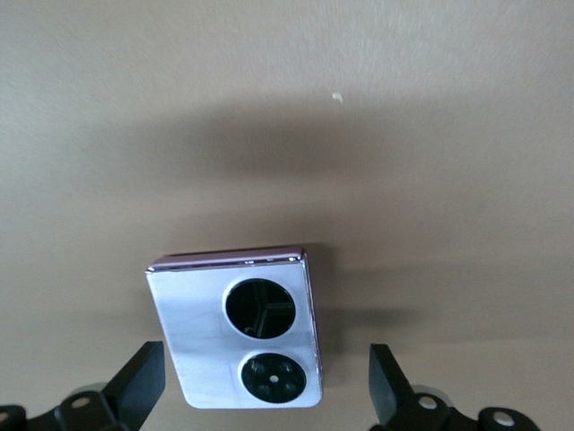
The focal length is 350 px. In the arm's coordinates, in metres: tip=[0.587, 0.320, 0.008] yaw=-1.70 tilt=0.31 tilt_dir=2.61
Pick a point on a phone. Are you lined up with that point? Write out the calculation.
Phone: at (236, 313)
Spot straight below the gripper: (267, 350)
Offset right in the picture: about -0.012 m
Offset up in the picture: about 0.025 m
Picture right, in the arm's axes = (cos(yaw), sin(yaw)) = (cos(-1.70), sin(-1.70)) = (-0.129, -0.992)
Picture up, in the arm's axes = (-sin(yaw), cos(yaw)) = (0.992, -0.129)
Move = offset right * picture right + offset up * picture up = -0.012 * (-0.129, -0.992) + 0.025 * (0.992, -0.129) = (0.026, 0.009) m
Target = tip + move = (0.587, 0.320) + (0.026, 0.009) = (0.613, 0.329) m
Distance to move = sqrt(0.026^2 + 0.009^2) = 0.028 m
Lined up (within 0.02 m)? 0.028 >= 0.02, so no
